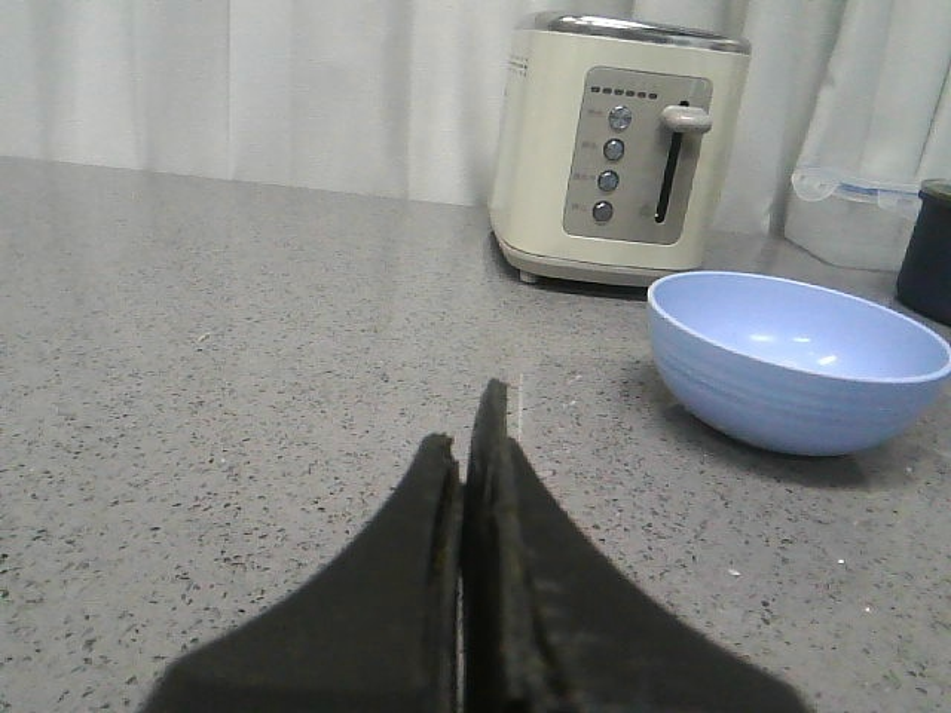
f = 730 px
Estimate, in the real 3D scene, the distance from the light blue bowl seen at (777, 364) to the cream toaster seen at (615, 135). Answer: 9.2 in
